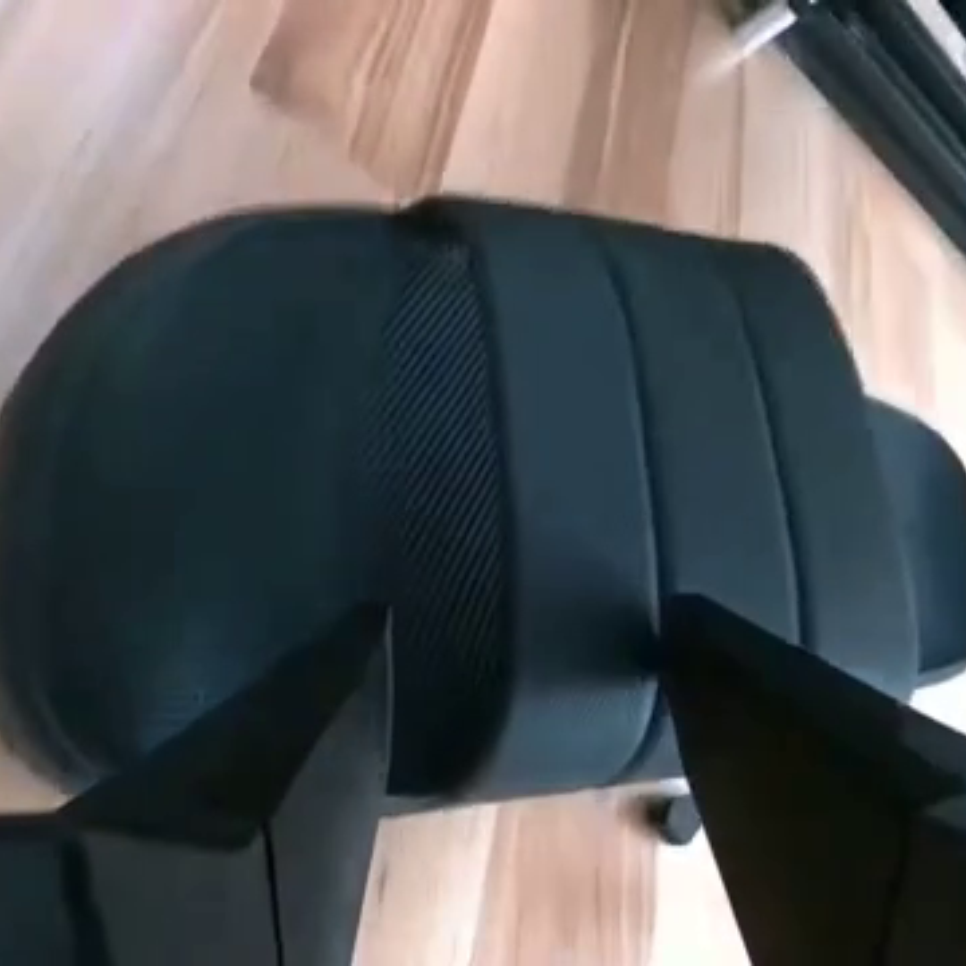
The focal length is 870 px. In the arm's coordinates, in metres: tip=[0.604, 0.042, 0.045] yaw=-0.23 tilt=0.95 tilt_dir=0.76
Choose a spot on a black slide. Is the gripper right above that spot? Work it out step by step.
Black slide: at (470, 497)
Going straight down, the gripper lands at: (539, 632)
Error right in the picture: about -0.013 m
Error up in the picture: about 0.013 m
Picture right, in the arm's axes = (cos(yaw), sin(yaw)) = (cos(-0.23), sin(-0.23)) = (0.974, -0.228)
Picture up, in the arm's axes = (-sin(yaw), cos(yaw)) = (0.228, 0.974)
Move = error right * picture right + error up * picture up = -0.013 * (0.974, -0.228) + 0.013 * (0.228, 0.974) = (-0.010, 0.016) m
Target = tip + move = (0.604, 0.042) + (-0.010, 0.016) = (0.594, 0.058) m
Distance to move = sqrt((-0.010)^2 + 0.016^2) = 0.019 m
Lined up (within 0.02 m)? 0.019 < 0.02, so yes
